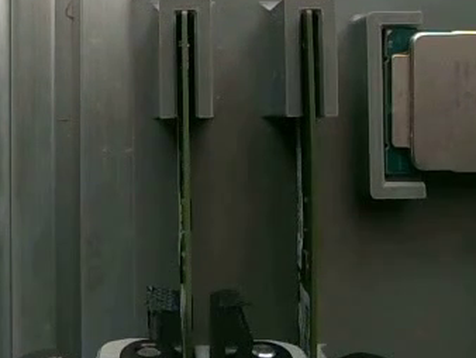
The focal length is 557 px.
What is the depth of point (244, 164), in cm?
18.1
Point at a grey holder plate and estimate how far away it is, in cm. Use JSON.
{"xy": [252, 233], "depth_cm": 18.0}
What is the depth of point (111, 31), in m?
0.19
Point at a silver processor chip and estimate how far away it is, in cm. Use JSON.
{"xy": [471, 102], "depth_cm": 16.8}
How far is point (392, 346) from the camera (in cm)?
18.0
